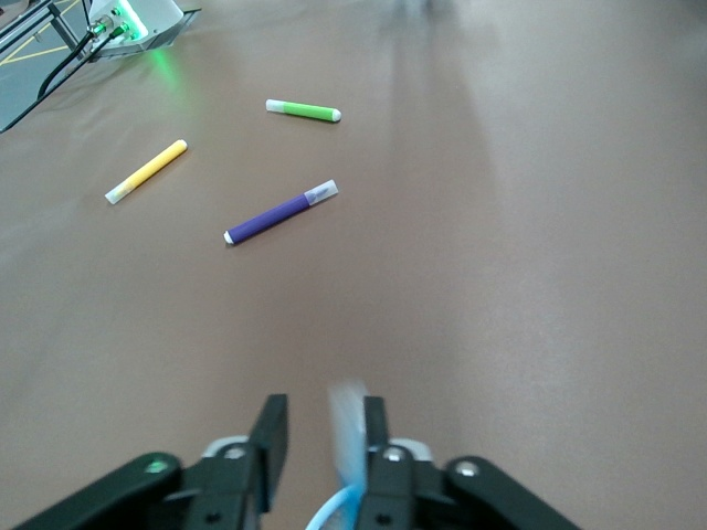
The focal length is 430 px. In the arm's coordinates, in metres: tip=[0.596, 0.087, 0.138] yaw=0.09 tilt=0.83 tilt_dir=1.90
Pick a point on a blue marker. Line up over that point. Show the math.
Blue marker: pixel (327, 190)
Going straight down, the gripper lands at: (393, 497)
Gap right in the image ≈ -0.051 m
Gap up in the image ≈ 0.302 m
Image right, in the arm's axes = (cos(yaw), sin(yaw)) = (cos(0.09), sin(0.09)) = (0.996, 0.090)
Image up, in the arm's axes = (-sin(yaw), cos(yaw)) = (-0.090, 0.996)
Move = gap right · image right + gap up · image up = -0.051 · (0.996, 0.090) + 0.302 · (-0.090, 0.996) = (-0.078, 0.296) m
New position = tip + move = (0.596, 0.087) + (-0.078, 0.296) = (0.518, 0.383) m
Distance to move = √((-0.078)² + 0.296²) = 0.306 m
Lined up before the move (within 0.02 m)? 0.306 ≥ 0.02, so no
